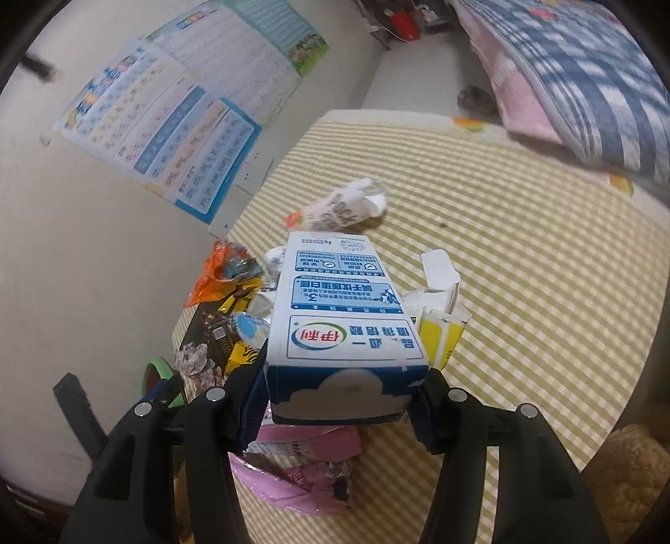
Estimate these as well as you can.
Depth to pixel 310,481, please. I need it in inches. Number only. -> 6.0
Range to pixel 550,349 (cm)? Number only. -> 11.6
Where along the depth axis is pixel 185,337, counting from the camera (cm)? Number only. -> 36.5
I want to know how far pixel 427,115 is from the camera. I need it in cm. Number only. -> 24.7
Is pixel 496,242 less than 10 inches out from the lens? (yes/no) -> yes
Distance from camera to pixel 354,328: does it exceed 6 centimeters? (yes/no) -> yes
